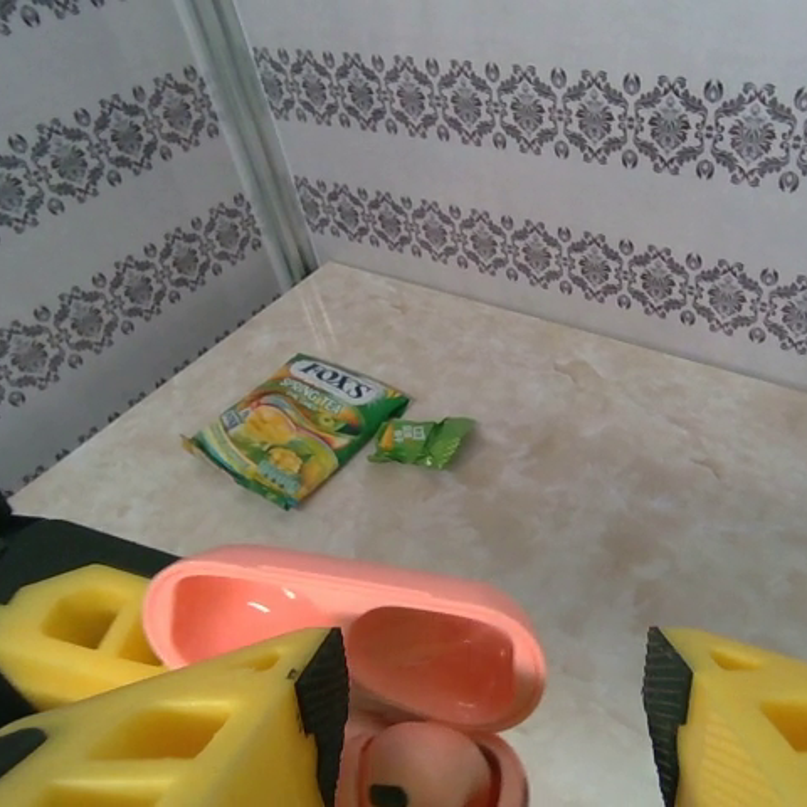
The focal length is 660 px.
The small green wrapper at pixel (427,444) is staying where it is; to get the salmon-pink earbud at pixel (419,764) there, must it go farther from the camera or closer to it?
Farther
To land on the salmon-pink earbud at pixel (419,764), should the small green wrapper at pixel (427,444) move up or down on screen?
Down
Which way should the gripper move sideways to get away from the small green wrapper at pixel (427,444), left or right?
Right
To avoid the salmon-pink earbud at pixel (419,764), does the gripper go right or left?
Right
